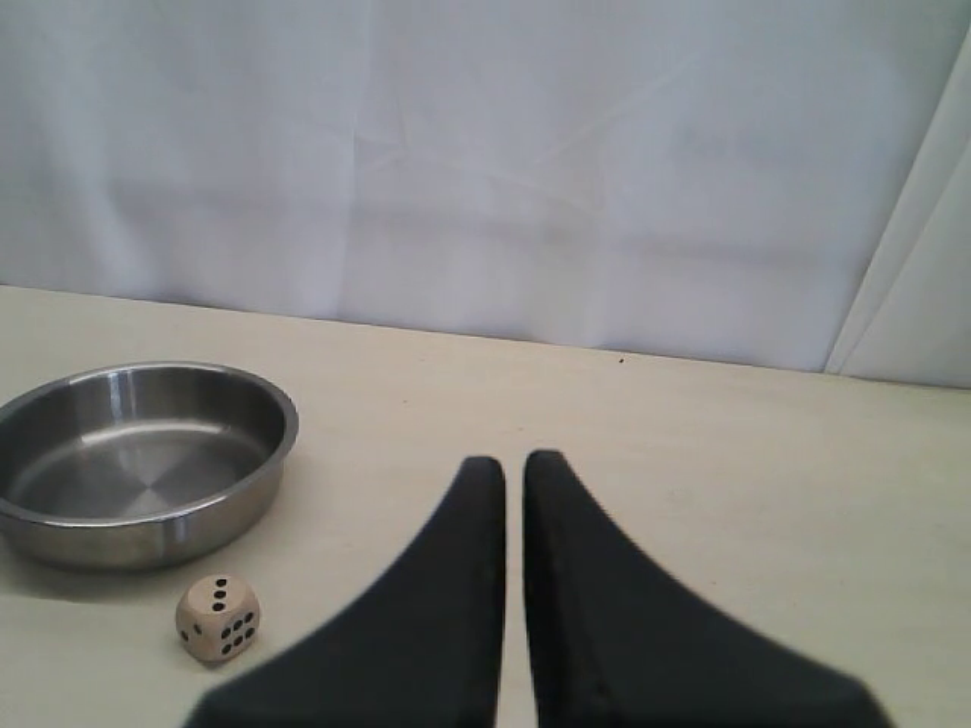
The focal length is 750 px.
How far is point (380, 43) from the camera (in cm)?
60.8
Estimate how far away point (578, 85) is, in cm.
61.4
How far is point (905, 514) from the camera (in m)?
0.516
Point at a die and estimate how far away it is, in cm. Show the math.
Location: (219, 619)
Endpoints: (199, 579), (236, 654)
Apparent size = sqrt((236 - 199)^2 + (654 - 579)^2) = 84 px
True size ≈ 3.9 cm
Distance = focal length * true size / apparent size = 750 * 3.9 / 84 = 34.8 cm
